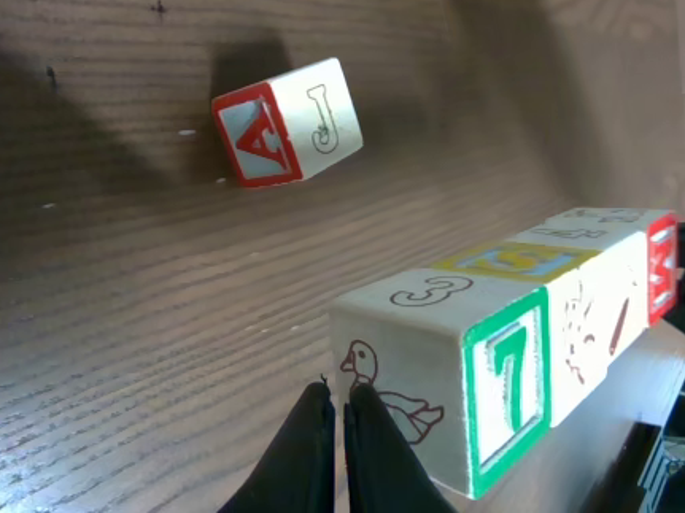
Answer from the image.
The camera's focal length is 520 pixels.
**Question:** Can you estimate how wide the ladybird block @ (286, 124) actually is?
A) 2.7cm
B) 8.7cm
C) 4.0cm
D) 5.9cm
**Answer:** C

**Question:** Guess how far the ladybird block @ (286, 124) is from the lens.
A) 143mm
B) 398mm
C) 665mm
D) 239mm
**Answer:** A

